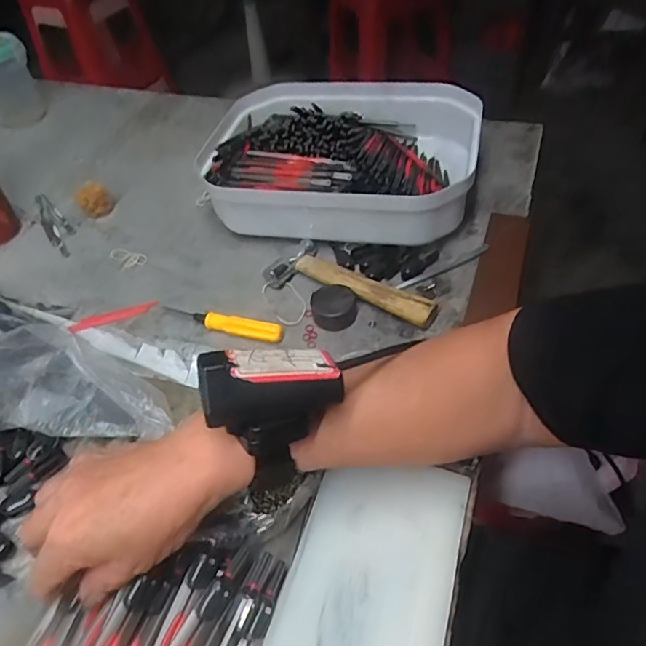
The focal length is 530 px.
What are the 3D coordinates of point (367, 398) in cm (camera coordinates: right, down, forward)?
(2.4, 4.2, 29.3)

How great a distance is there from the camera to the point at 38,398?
0.385 meters

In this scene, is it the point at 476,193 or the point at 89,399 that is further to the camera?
the point at 476,193

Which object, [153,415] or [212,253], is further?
[212,253]

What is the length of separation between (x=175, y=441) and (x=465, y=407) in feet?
0.519

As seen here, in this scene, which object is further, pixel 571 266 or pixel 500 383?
pixel 571 266

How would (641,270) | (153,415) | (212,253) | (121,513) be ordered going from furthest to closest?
(641,270) → (212,253) → (153,415) → (121,513)

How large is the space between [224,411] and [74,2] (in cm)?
223.0

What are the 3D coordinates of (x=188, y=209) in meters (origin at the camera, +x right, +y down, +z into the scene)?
(-0.153, -0.128, 0.599)

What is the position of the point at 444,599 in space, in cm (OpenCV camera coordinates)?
(6.9, 15.7, 30.1)

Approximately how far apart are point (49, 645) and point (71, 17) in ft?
7.258

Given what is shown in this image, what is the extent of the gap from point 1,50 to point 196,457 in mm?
702

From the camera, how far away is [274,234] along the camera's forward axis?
0.531m

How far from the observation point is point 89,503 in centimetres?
27.3

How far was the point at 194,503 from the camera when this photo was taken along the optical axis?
278 mm

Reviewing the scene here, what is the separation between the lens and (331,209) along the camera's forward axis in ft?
1.564

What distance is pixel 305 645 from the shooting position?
11.21 inches

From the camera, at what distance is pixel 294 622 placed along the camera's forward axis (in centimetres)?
29.1

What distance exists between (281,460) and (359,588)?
0.093 meters

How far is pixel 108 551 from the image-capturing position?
272 millimetres

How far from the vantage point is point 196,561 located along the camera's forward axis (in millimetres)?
310

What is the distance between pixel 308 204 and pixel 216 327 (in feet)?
0.454

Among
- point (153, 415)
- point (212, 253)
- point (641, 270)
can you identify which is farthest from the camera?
point (641, 270)
